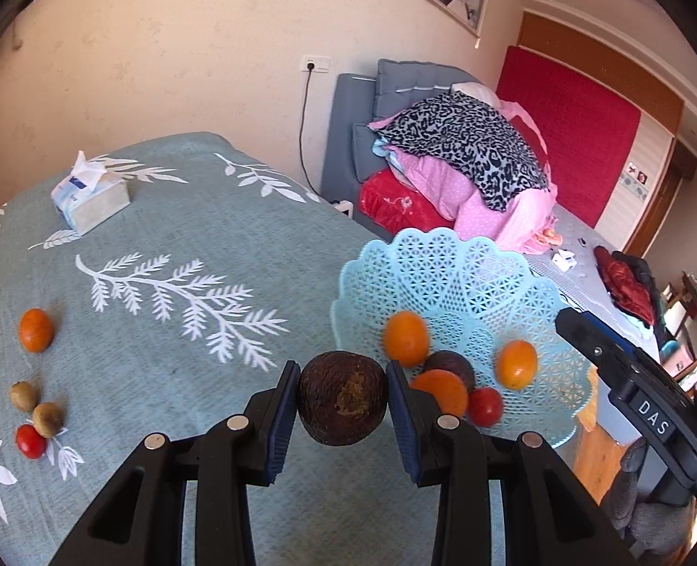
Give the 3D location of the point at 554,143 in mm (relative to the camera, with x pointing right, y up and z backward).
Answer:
(2322, 1601, -2319)

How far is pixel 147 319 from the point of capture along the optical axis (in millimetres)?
199

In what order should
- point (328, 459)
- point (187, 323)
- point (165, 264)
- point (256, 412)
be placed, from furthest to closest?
point (165, 264) → point (187, 323) → point (328, 459) → point (256, 412)

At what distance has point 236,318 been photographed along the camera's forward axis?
224mm

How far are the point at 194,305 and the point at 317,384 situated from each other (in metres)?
0.171

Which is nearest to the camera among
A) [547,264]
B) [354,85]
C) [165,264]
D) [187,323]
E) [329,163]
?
[187,323]

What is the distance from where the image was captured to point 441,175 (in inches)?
46.97

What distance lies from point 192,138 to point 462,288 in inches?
21.31

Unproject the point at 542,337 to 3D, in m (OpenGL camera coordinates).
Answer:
(0.180, -0.048, -0.218)

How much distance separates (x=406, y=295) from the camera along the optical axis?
10.24 inches

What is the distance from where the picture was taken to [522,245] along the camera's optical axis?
1.113m

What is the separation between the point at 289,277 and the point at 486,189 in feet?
3.448

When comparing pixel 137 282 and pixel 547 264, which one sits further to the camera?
pixel 547 264

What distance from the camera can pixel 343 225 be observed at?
335mm

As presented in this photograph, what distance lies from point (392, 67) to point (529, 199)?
37.42 inches

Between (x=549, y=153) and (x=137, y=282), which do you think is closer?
(x=137, y=282)

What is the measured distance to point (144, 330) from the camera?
19.1 centimetres

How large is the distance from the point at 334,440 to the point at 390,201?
1384mm

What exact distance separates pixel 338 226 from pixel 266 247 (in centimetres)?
9.0

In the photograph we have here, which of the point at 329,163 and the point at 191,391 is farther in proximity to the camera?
the point at 329,163

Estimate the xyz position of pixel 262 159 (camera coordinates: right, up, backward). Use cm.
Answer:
(-43.0, 63.1, -131.6)

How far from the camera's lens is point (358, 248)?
31.1cm

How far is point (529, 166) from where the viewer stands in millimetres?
1053
